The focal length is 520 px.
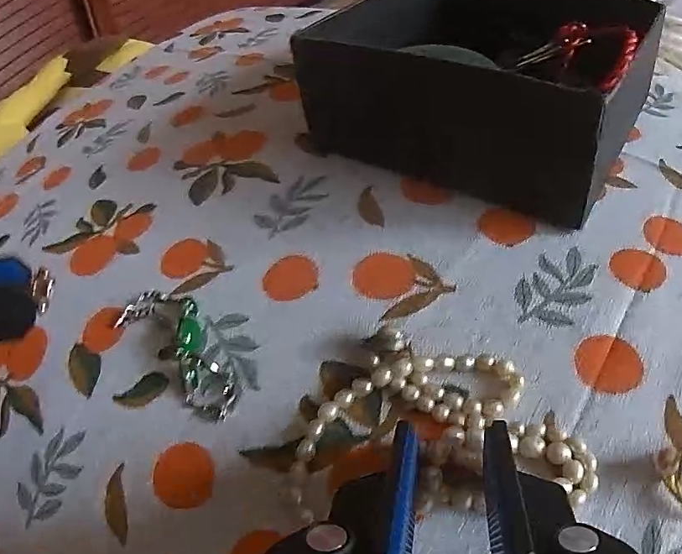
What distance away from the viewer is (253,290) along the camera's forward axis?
18.2cm

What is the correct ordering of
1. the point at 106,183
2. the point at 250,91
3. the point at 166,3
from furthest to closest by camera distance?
the point at 166,3
the point at 250,91
the point at 106,183

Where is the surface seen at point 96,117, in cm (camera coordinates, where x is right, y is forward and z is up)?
(-17.5, 32.1, 11.0)

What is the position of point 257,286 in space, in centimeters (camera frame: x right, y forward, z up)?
(-3.0, 18.2, -0.3)

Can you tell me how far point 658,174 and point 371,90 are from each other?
126 millimetres

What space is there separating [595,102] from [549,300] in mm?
64

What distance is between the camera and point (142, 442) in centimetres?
14.8

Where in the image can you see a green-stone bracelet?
[190, 338]

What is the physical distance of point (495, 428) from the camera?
109mm

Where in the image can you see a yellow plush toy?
(10,107)

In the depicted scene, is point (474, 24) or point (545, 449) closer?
point (545, 449)

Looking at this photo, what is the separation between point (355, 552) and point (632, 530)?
0.076m

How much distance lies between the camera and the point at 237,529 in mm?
125

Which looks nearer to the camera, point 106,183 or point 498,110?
point 498,110

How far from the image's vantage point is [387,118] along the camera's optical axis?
0.630 feet

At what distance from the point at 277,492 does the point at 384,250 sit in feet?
0.299

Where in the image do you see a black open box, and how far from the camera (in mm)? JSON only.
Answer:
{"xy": [455, 133], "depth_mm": 176}

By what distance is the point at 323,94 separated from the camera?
0.204 metres

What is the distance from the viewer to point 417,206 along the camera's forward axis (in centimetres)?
19.6

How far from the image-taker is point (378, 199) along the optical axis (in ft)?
0.666
